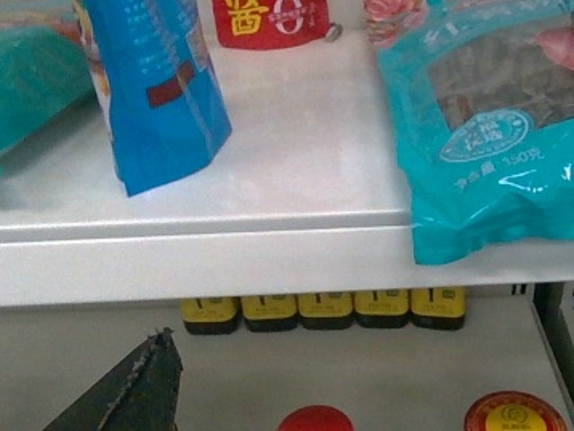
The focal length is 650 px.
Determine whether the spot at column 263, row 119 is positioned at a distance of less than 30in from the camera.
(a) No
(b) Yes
b
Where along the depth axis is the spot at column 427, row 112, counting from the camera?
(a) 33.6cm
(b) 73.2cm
a
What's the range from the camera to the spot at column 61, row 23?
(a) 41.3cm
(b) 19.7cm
a
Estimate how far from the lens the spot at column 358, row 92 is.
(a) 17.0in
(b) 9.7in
a
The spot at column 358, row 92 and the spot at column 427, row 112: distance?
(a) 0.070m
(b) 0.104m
b
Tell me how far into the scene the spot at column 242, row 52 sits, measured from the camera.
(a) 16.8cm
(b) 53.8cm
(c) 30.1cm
b
